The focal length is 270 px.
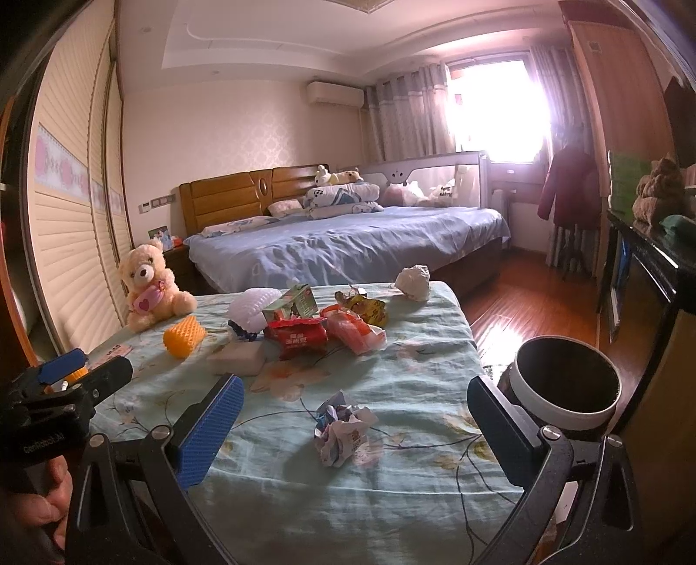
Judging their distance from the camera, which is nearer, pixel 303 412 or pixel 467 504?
pixel 467 504

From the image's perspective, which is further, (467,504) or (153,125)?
(153,125)

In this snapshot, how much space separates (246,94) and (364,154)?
184.9 cm

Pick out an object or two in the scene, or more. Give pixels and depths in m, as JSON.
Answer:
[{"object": "crumpled paper ball", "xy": [344, 428], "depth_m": 0.190}, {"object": "white-rimmed bin", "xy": [566, 387], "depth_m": 0.354}, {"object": "white paper wad", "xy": [413, 283], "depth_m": 0.479}]

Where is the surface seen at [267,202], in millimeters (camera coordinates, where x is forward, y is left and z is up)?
(2635, 907, 1020)

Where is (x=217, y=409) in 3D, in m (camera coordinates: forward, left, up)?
(0.084, 0.050, -0.041)

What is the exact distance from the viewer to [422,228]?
113.2 cm

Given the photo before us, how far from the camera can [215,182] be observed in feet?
7.341

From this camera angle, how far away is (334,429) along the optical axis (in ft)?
0.629

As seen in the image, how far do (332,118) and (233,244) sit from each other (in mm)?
2777

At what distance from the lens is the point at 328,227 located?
1.450 m

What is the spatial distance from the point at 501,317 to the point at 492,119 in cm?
227.6

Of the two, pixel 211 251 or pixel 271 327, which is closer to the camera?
pixel 271 327

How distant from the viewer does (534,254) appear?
2.230 meters

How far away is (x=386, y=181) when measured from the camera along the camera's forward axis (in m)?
2.471

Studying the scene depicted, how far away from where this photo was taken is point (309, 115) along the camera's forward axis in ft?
9.054

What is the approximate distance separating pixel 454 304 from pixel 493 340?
85.1 centimetres

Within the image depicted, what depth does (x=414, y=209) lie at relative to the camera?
2057 millimetres
